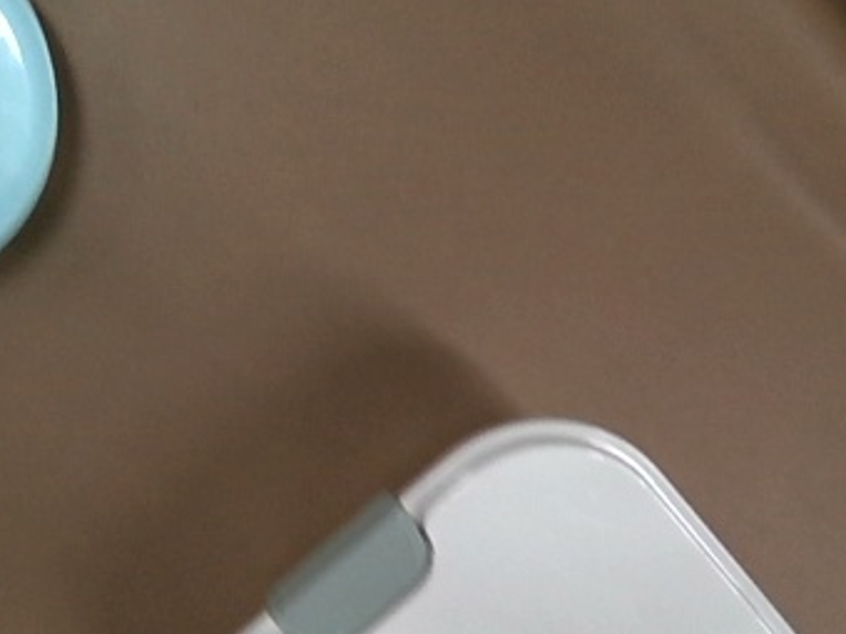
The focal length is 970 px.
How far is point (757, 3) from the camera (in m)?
0.527
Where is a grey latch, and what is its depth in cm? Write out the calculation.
Position in the image: (329, 602)
Endpoints: (322, 545), (382, 614)
Size in pixels = sqrt((382 - 322)**2 + (614 - 545)**2) = 91 px
Physical size ~ 3.5 cm
Distance from the camera = focal length * physical size / size in pixels = 970 * 3.5 / 91 = 37.3 cm
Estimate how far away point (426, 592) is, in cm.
37.6
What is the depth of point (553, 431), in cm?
37.9
